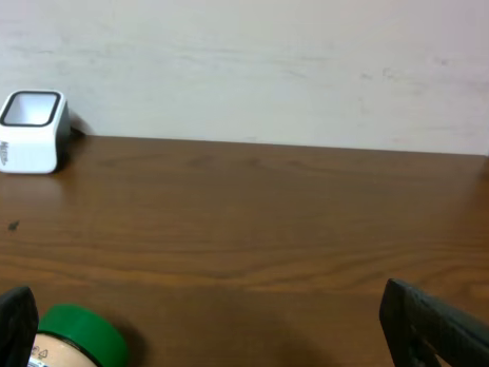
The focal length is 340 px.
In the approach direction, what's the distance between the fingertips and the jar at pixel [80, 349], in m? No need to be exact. 0.07
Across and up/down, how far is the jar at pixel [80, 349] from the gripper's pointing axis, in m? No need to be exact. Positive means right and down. [-0.07, 0.09]
